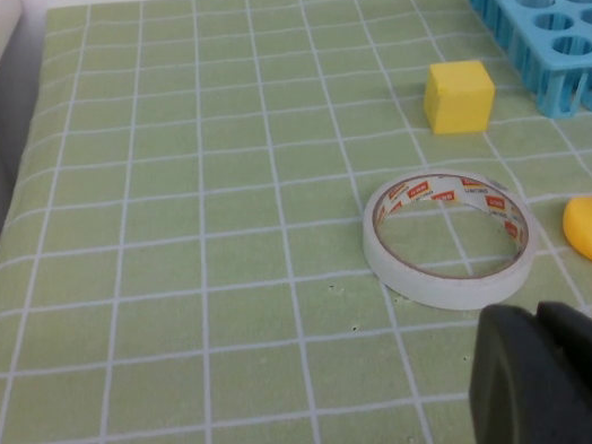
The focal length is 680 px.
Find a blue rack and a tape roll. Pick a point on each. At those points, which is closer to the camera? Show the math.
Blue rack: pixel (566, 45), depth: about 46.6 cm
Tape roll: pixel (424, 286), depth: about 35.5 cm
Depths: 35.5 < 46.6
Closer: tape roll
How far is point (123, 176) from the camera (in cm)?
45.6
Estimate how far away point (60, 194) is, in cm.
44.6
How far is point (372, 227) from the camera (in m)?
0.38
